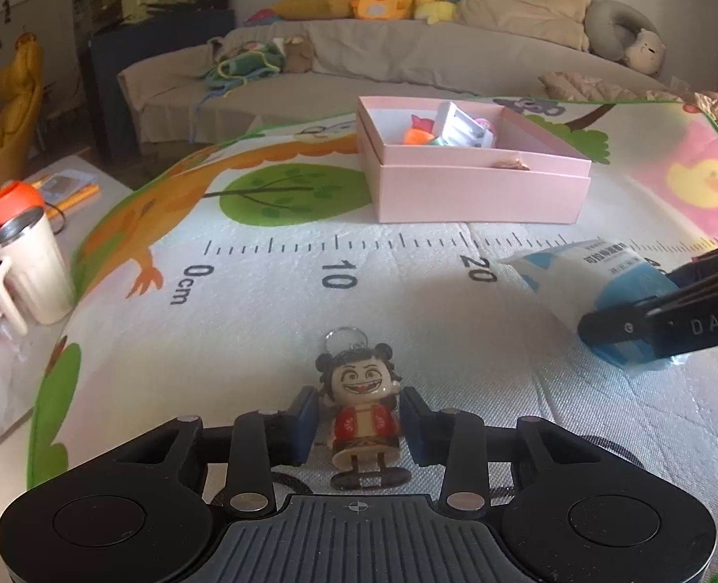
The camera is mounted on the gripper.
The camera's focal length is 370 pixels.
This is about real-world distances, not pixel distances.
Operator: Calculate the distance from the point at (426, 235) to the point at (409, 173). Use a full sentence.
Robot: distance from the point at (426, 235) to the point at (409, 173) is roughly 5.1cm
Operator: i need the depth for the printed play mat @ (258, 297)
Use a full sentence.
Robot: The printed play mat @ (258, 297) has a depth from the camera of 22.8cm.
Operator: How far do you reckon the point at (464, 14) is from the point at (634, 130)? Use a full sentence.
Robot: Measured in 3D, the distance from the point at (464, 14) to the point at (634, 130) is 87.2cm.
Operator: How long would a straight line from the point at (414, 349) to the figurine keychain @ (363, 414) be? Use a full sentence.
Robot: Measured point to point, the point at (414, 349) and the figurine keychain @ (363, 414) are 7.5cm apart.
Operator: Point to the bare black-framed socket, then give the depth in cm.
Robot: I can't see the bare black-framed socket here.
